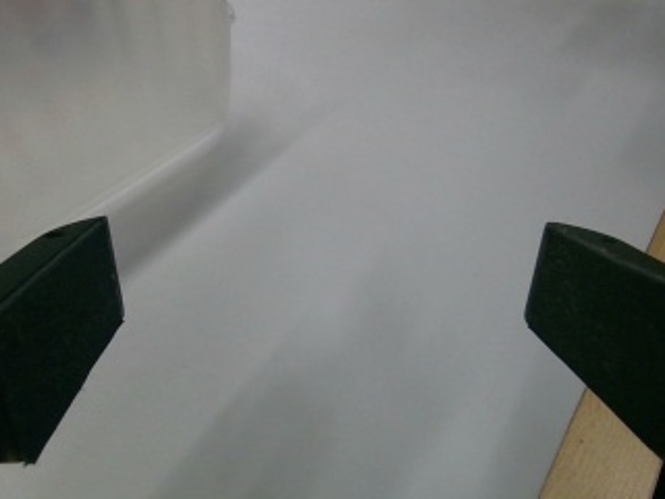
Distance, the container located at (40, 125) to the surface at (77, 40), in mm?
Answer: About 31 mm.
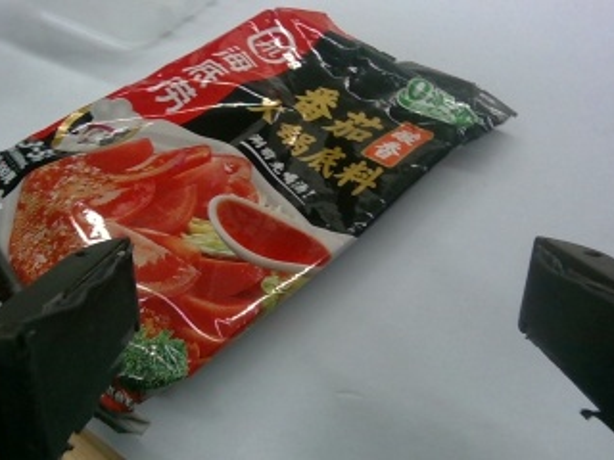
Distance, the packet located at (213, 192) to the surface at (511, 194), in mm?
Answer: About 143 mm.
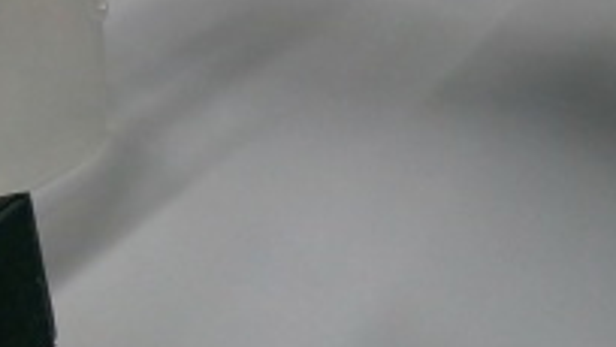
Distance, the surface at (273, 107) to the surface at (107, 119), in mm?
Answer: About 69 mm.
